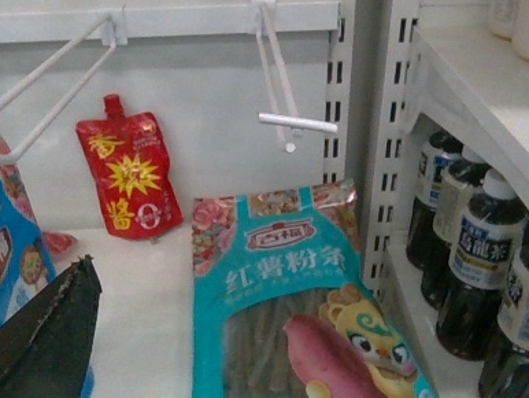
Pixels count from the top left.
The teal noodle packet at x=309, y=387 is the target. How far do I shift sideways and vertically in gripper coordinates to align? Right: 22mm, down: 302mm
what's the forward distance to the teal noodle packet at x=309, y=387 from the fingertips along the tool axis About 206mm
